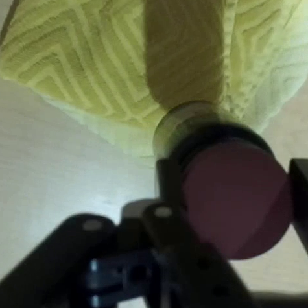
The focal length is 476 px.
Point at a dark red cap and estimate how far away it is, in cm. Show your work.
Location: (238, 202)
Edges: (201, 150), (274, 245)
Size in pixels = sqrt((274 - 201)^2 + (245 - 150)^2) = 120 px
Physical size ≈ 4.1 cm
Distance from the camera = focal length * physical size / size in pixels = 476 * 4.1 / 120 = 16.3 cm
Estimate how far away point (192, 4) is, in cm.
27.2
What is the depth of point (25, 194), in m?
0.357
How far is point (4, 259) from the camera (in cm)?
37.2
